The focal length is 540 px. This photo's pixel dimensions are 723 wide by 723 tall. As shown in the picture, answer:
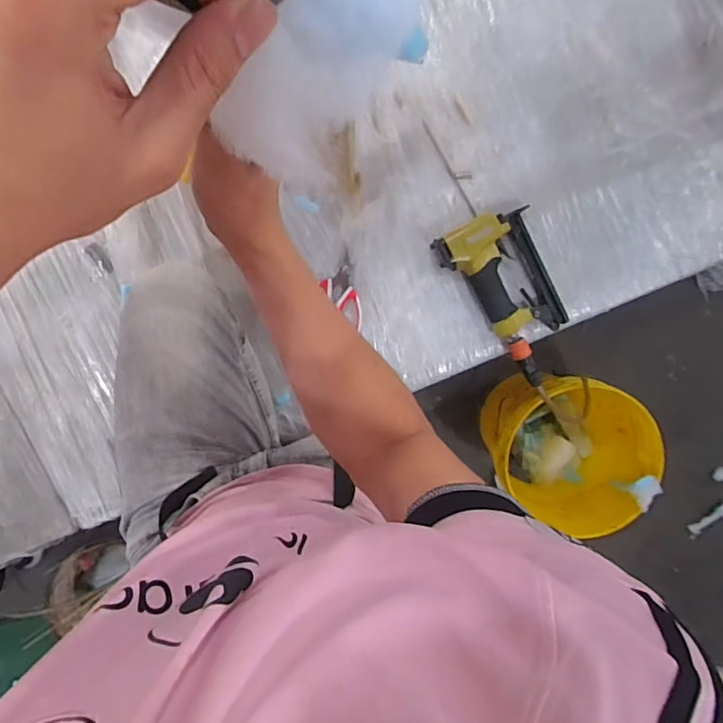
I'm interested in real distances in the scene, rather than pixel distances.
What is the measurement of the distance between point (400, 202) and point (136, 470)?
49.8 centimetres

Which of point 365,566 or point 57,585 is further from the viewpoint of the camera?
point 57,585

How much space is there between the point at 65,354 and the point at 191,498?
0.371 m

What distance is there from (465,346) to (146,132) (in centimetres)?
68.3

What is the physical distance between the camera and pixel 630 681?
0.212 m

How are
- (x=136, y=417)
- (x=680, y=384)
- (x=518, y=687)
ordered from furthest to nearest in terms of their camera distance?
1. (x=680, y=384)
2. (x=136, y=417)
3. (x=518, y=687)

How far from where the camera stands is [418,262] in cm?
79.4

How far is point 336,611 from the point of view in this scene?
271mm

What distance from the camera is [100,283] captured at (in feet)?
2.566

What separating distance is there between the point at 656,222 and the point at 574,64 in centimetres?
24.9

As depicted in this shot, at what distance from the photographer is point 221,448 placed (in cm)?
62.3

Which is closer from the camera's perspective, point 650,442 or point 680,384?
point 650,442

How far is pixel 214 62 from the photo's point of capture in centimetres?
17.3

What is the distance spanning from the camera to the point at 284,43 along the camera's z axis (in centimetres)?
19.1

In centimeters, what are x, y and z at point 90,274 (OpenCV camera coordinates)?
(-39.1, -12.5, 78.0)

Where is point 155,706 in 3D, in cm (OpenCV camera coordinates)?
(-8.6, 14.5, 22.7)

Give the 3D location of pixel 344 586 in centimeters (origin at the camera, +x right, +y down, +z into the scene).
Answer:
(-0.9, 11.7, 28.3)

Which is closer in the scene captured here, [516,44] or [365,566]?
[365,566]

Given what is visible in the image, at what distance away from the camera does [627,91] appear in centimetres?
74.9

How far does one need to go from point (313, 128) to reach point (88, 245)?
2.230 feet

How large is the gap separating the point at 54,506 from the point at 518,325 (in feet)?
2.488

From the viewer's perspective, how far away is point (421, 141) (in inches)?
29.98

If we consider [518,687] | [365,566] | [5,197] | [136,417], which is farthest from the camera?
[136,417]
